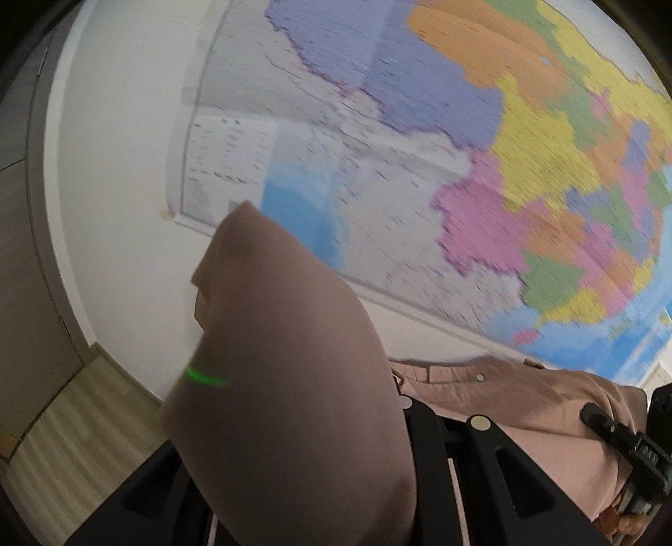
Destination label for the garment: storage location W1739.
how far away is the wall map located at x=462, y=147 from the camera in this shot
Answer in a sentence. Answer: The wall map located at x=462, y=147 sits about 18.5cm away.
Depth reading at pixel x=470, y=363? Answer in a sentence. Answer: The camera is 29.6cm from pixel x=470, y=363.
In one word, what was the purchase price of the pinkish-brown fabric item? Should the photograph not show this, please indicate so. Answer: Unknown
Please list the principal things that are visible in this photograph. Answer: Map, wall, pinkish-brown fabric, black grippers, door, floor
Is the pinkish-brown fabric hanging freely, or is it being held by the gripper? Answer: Held by the gripper
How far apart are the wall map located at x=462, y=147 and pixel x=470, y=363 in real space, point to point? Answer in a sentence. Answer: That's roughly 25.9cm.
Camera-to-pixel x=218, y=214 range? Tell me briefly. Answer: Close to 28.9cm.
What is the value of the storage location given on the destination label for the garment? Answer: W1739
